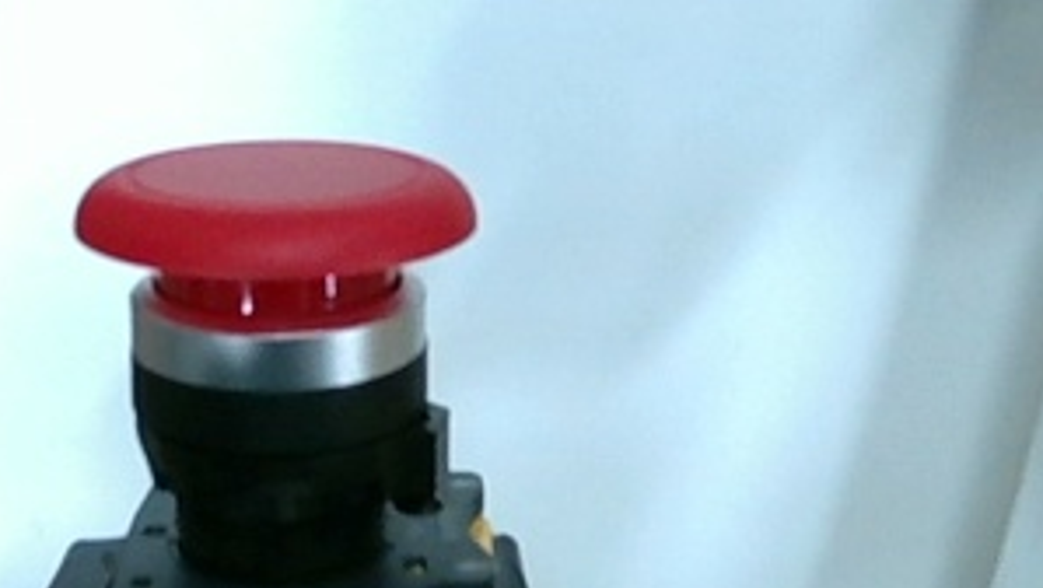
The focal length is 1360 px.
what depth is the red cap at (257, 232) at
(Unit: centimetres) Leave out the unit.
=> 13.2
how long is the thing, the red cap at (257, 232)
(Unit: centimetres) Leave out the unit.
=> 3.9
